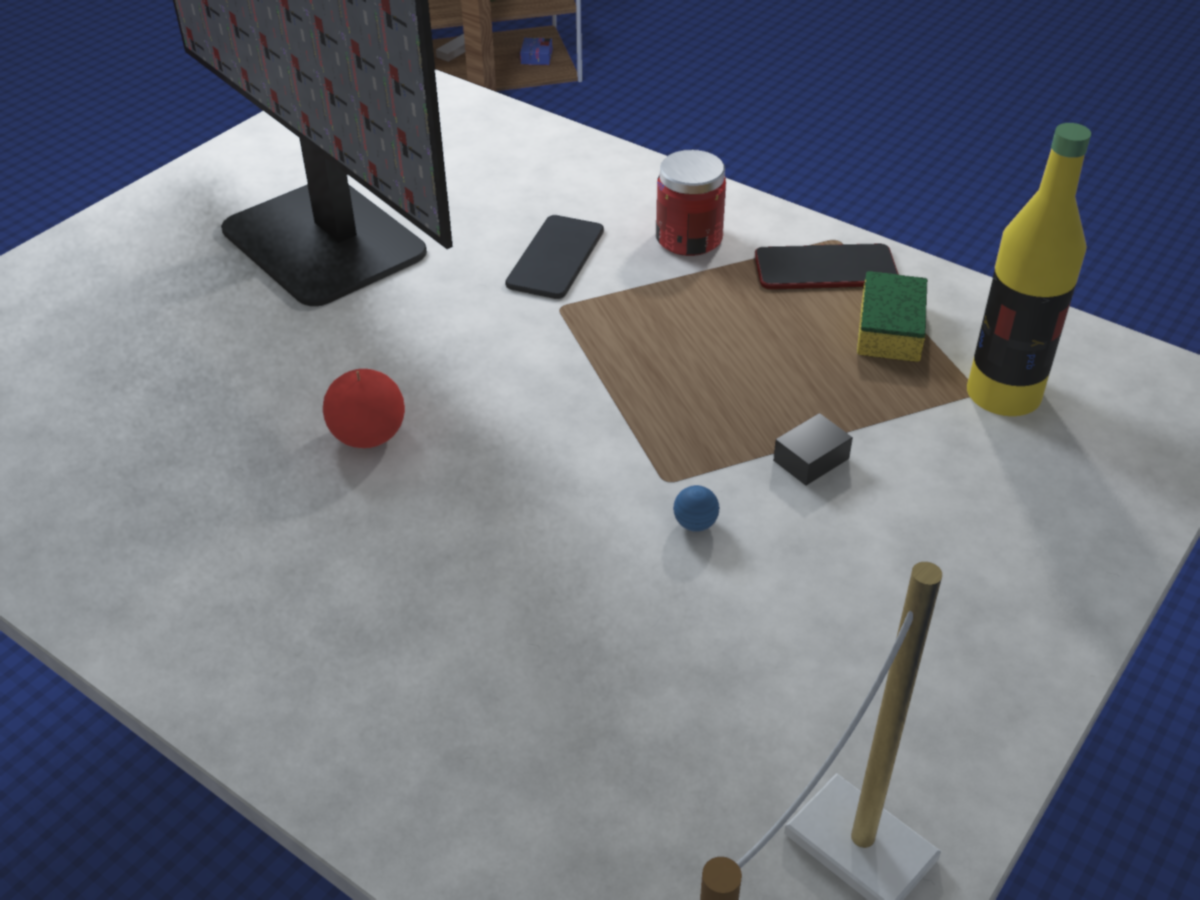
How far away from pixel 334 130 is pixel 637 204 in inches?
15.71

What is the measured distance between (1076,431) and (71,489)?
986 millimetres

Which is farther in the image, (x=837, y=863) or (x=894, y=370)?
(x=894, y=370)

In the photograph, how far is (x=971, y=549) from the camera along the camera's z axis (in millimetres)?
1214

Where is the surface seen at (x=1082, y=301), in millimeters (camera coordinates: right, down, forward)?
(948, -292, 2614)

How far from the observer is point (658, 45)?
3.410 meters

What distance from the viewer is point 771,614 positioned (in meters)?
1.161

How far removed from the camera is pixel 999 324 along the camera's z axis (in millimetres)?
1283

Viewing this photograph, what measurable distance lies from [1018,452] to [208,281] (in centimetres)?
90.7

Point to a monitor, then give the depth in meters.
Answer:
(340, 120), 1.381 meters

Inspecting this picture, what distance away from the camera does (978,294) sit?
58.79 inches

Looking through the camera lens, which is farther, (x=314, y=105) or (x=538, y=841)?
(x=314, y=105)

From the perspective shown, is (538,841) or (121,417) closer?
(538,841)

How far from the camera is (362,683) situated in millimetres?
1111

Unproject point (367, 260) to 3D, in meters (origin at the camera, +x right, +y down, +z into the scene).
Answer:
(-0.268, -0.218, 1.533)

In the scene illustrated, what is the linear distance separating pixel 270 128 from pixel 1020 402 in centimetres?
103.7

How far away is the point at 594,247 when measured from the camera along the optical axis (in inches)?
61.48

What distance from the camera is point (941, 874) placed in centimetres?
98.1

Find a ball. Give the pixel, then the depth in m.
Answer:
[696, 508], 1.204 m
